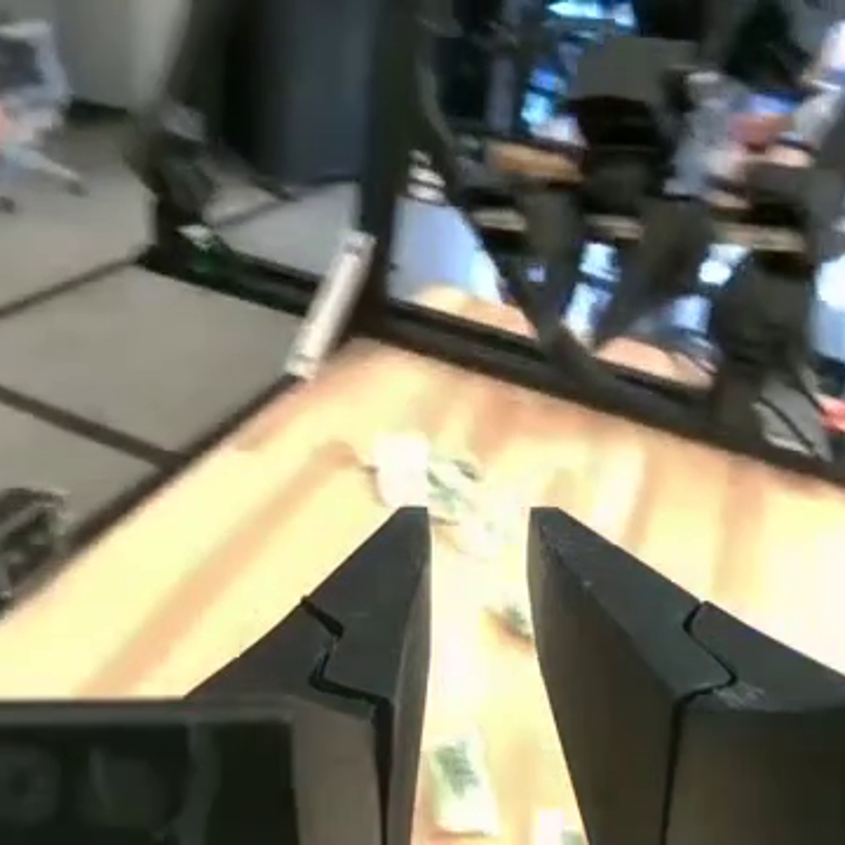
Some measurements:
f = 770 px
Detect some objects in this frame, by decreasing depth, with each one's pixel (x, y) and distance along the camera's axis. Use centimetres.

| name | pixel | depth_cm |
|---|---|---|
| small white packet | [400, 463] | 58.1 |
| small white packet | [489, 531] | 53.7 |
| small white packet | [463, 803] | 35.5 |

